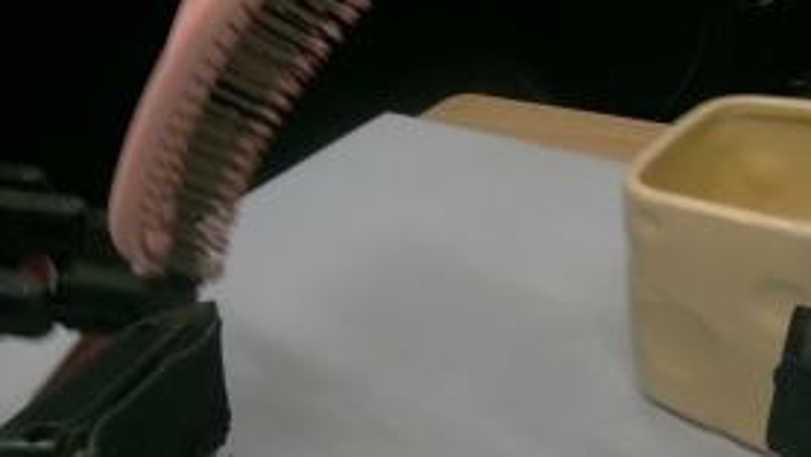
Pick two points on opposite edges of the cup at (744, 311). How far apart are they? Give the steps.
Physical size ≈ 13.0 cm
Endpoints: (713, 427), (803, 100)
Size in pixels = √((803 − 713)² + (427 − 100)²) = 339 px
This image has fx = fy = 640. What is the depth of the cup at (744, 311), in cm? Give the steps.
Distance from the camera = focal length × physical size ÷ size in pixels = 640 × 13.0 ÷ 339 = 24.5 cm
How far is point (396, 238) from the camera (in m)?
0.444
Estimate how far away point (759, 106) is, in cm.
24.8
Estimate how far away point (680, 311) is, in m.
0.229
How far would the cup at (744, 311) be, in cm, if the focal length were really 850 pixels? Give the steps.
Distance from the camera = focal length × physical size ÷ size in pixels = 850 × 13.0 ÷ 339 = 32.6 cm
